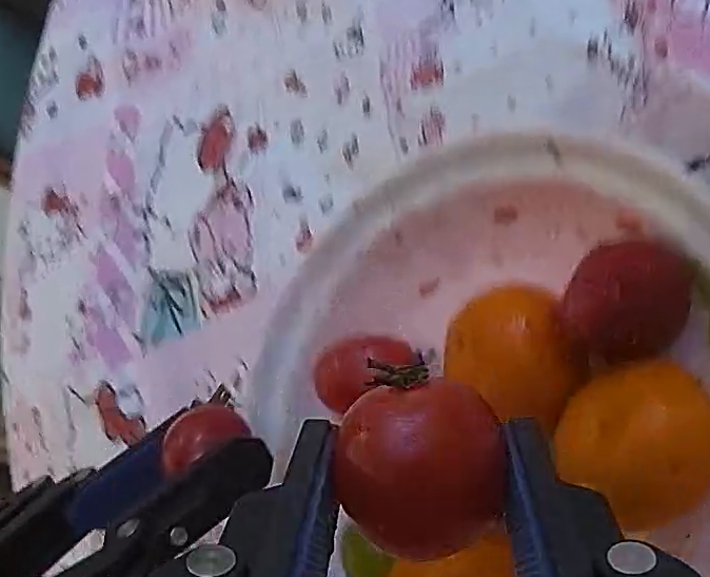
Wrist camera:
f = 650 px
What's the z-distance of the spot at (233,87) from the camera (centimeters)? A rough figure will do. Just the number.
33

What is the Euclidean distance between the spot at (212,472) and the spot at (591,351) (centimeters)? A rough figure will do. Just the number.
11

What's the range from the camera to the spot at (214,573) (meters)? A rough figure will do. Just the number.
0.08

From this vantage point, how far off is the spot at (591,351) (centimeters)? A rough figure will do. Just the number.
15

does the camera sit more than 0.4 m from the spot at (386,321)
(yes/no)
no

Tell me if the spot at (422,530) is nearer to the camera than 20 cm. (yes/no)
yes

